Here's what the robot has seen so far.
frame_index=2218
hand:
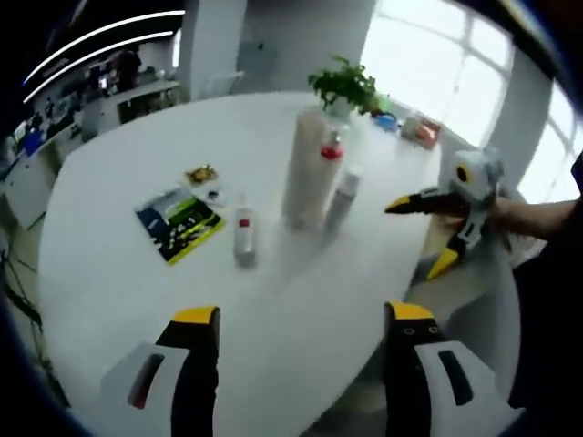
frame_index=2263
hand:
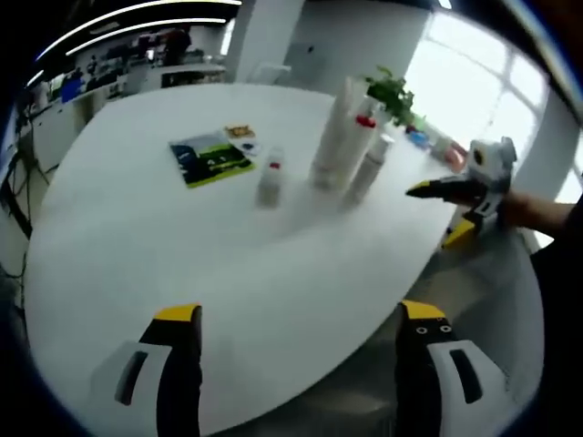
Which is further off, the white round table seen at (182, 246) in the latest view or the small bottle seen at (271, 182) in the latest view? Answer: small bottle
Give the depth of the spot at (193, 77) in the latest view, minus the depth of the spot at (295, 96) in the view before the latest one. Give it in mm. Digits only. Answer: 1111
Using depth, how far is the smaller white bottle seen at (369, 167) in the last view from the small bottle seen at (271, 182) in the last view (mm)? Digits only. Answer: 152
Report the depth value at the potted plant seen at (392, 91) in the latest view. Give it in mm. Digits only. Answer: 734
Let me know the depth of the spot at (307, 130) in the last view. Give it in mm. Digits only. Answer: 513
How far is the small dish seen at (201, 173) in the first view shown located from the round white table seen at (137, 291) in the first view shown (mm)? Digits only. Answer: 282
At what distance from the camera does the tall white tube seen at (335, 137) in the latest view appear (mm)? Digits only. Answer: 262
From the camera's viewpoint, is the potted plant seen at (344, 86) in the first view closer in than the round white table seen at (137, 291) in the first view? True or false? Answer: false
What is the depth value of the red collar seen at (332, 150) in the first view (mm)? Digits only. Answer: 266
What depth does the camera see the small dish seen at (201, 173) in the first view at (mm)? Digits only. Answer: 385
